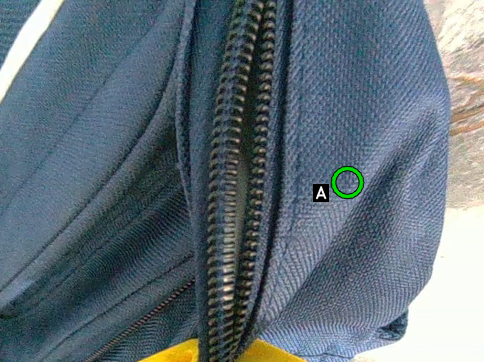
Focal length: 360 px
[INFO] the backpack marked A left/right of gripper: right
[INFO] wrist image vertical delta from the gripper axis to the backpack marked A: up: 48 millimeters
